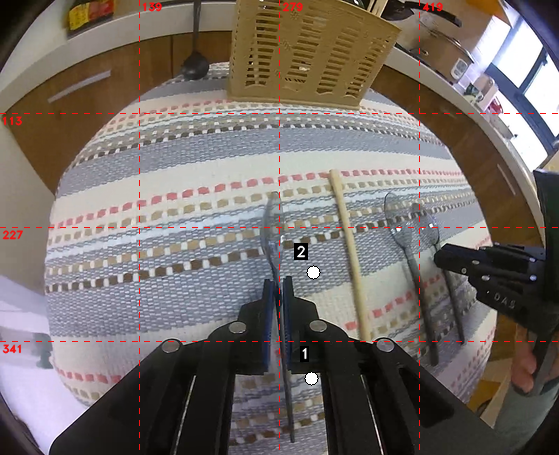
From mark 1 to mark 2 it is 7.4 centimetres.
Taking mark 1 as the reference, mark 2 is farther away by 3.1 centimetres.
